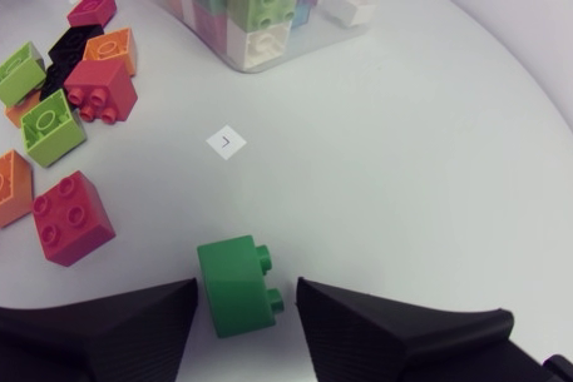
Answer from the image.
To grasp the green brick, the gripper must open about 19 millimetres.
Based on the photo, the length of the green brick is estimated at 31 millimetres.
